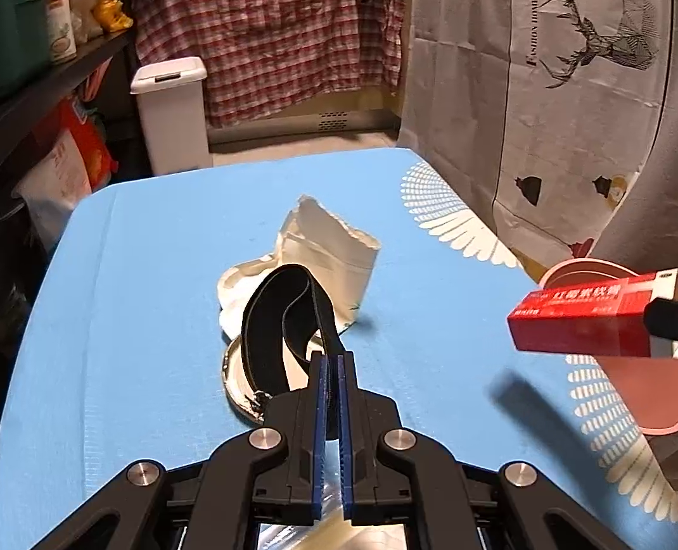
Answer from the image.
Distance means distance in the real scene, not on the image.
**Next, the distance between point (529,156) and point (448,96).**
About 13.5 in.

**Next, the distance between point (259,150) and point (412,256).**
About 39.0 in.

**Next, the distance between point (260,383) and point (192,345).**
About 5.5 in.

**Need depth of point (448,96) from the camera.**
About 34.5 in.

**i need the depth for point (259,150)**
About 47.7 in.

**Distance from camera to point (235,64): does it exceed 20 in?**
Yes.

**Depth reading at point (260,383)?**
About 6.1 in.

